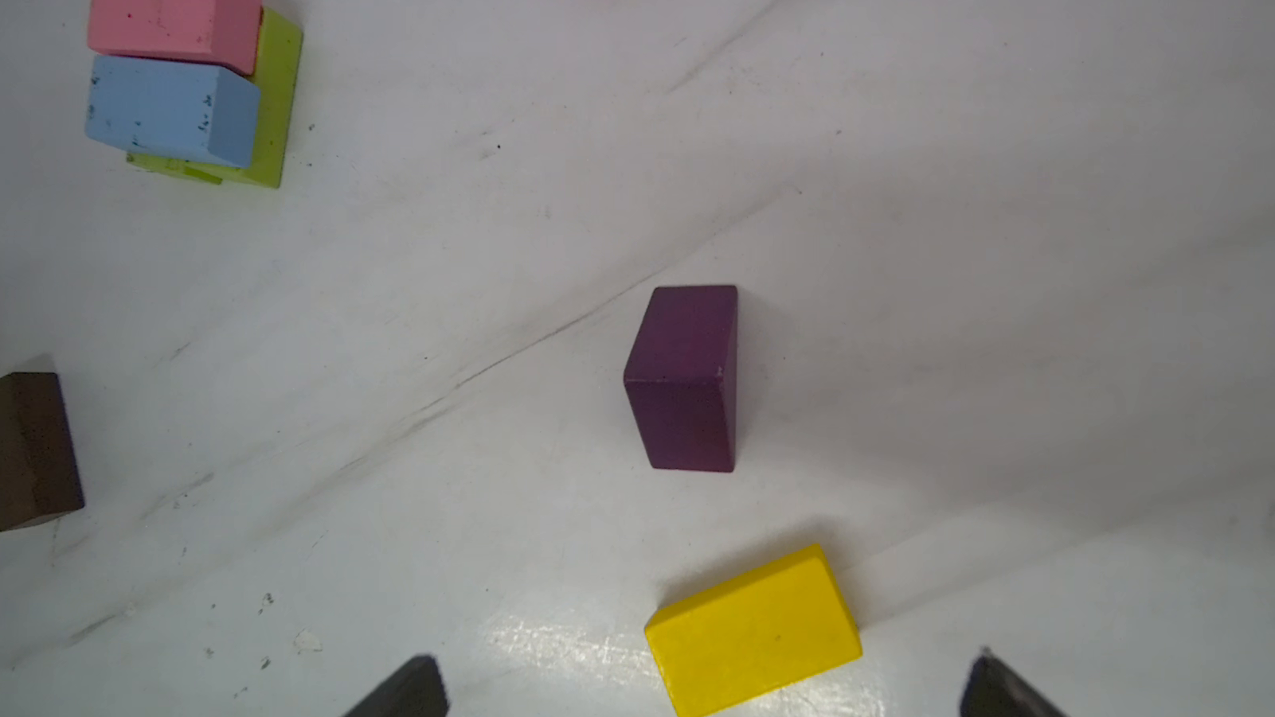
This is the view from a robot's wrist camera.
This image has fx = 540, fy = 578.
[request] The yellow block near <763, 631> length in centimetres? Answer in JSON.
[reply] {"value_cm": 6.0}
[request] the depth at the yellow block near <763, 631> in centimetres? Answer in JSON.
[reply] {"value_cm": 16.0}
[request] distance camera the pink block near <185, 14>
Measure in centimetres. Answer in JSON.
[reply] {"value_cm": 19.1}
